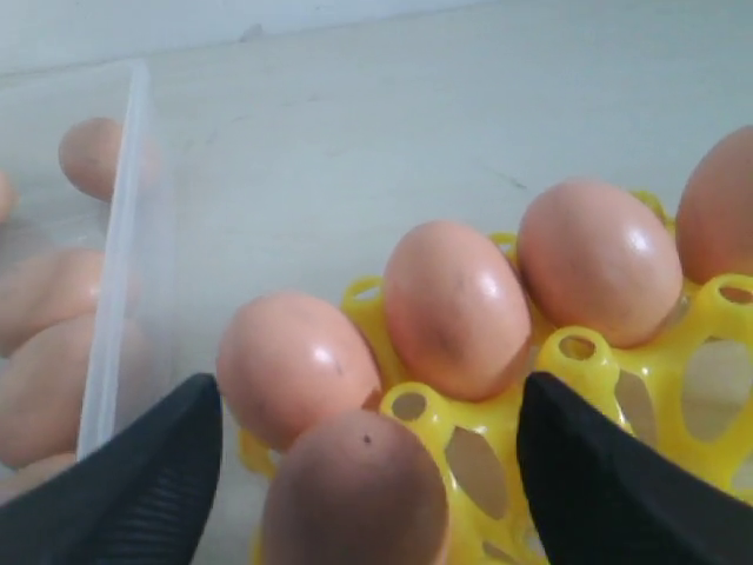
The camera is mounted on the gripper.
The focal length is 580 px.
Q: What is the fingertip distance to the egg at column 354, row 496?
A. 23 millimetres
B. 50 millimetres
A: A
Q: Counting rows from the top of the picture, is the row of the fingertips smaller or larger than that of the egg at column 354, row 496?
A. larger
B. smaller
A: B
